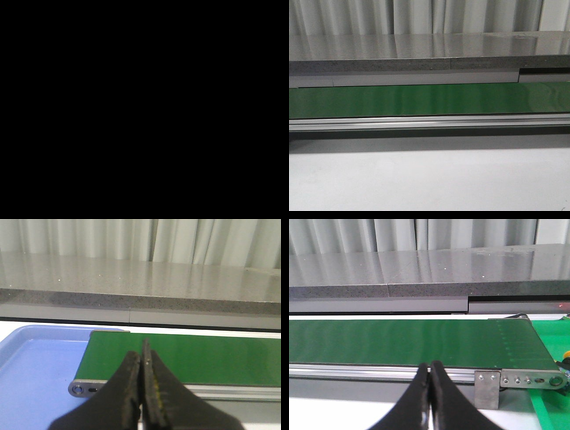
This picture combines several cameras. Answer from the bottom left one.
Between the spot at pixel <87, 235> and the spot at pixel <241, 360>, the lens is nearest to the spot at pixel <241, 360>.
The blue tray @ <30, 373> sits 39.8 cm from the camera.
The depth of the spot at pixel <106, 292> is 58.1 cm.
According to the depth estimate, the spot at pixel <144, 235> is 109.1 cm from the camera.
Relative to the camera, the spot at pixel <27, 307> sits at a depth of 58.1 cm.
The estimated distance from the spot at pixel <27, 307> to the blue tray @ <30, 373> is 24.4 cm.
